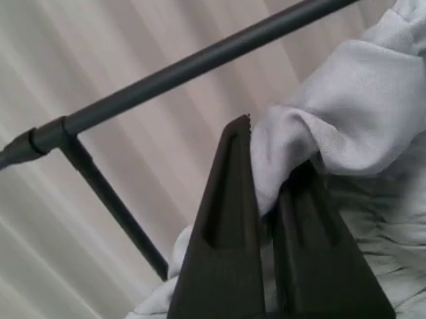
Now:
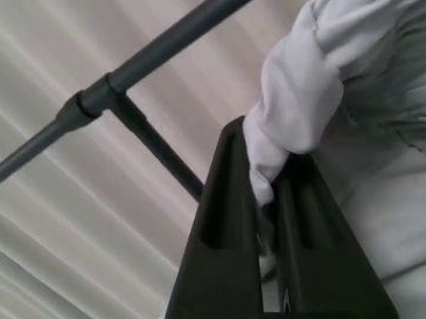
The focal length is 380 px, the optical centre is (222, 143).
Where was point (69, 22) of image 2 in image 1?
[21, 64]
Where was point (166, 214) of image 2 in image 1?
[92, 261]
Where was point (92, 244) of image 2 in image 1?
[5, 290]
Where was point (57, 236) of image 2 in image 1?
out of view
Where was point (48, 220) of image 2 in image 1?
out of view
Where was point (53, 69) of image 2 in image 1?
out of view
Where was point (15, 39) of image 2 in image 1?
out of view
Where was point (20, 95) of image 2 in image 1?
out of view
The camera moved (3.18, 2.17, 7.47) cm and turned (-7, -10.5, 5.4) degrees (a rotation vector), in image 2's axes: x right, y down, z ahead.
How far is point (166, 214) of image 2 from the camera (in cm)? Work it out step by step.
In image 1: (92, 261)
Lens distortion: small
Without the rotation = (92, 261) rotated by (7, 10.5, -5.4) degrees = (177, 216)
Disparity in x = 177 - 166 = 11 px
Pixels from centre = 177 - 222 = -45 px
Depth = (focal length * move right - pixels from centre * move ahead) / disparity = (380 * 3.18 - (-45) * 7.47) / 11 = (1208.4 - (-336.15)) / 11 = 1544.55 / 11 = 140.4 cm
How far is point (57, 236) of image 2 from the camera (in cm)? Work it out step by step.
In image 1: out of view, so can't triangulate
Estimated depth: about 156.1 cm
